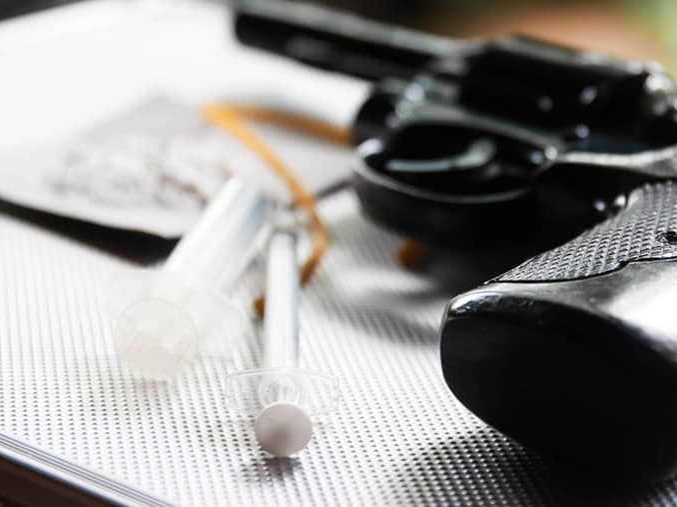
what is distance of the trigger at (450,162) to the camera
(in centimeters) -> roughly 32 centimeters
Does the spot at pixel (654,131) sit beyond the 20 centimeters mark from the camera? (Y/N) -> Y
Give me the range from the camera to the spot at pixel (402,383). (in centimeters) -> roughly 28 centimeters
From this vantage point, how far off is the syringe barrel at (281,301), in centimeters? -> roughly 30 centimeters
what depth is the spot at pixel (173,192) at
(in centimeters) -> roughly 34 centimeters
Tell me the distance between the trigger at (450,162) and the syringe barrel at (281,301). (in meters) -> roughly 0.05 meters
